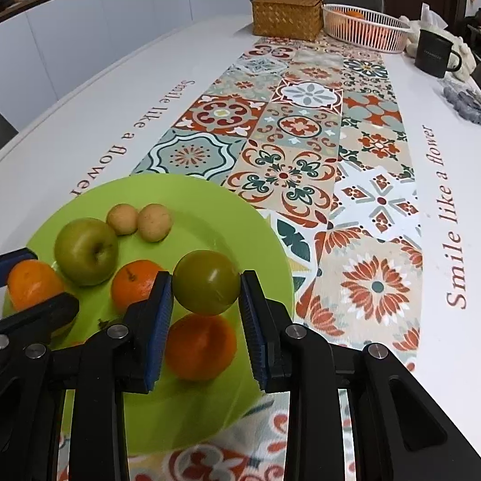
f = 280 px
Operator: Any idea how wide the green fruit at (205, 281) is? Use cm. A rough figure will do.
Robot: 3
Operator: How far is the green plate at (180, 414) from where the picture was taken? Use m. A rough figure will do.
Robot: 0.12
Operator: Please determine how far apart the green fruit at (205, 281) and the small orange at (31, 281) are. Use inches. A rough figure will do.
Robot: 3
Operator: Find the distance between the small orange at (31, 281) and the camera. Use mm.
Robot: 113
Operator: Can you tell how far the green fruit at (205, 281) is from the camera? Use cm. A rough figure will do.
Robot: 11
